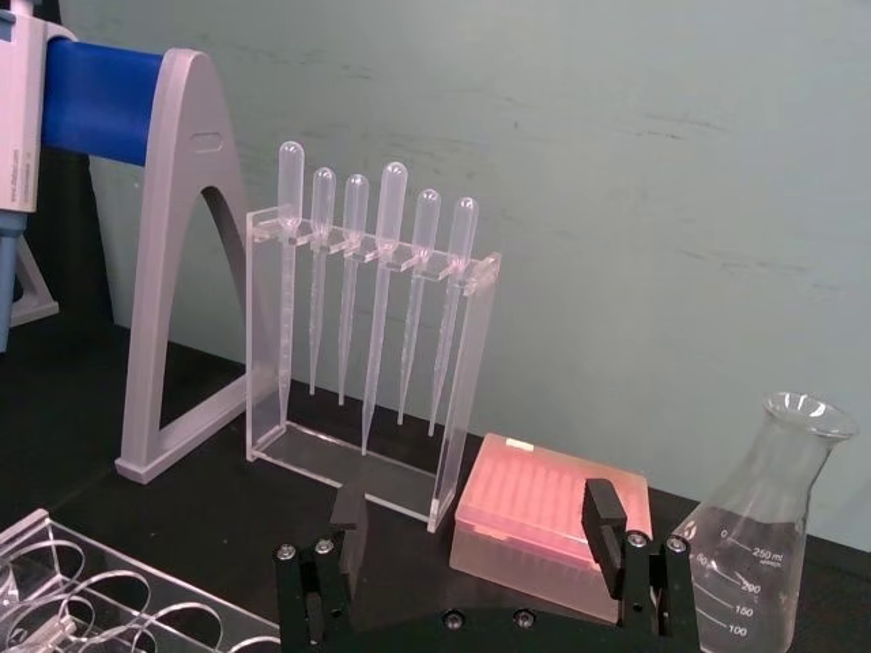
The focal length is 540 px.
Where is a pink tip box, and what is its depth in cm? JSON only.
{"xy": [545, 523], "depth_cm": 31.3}
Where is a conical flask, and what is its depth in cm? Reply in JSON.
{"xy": [762, 523], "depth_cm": 28.1}
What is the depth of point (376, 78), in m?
0.667
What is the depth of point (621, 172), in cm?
61.8
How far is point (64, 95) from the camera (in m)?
0.344
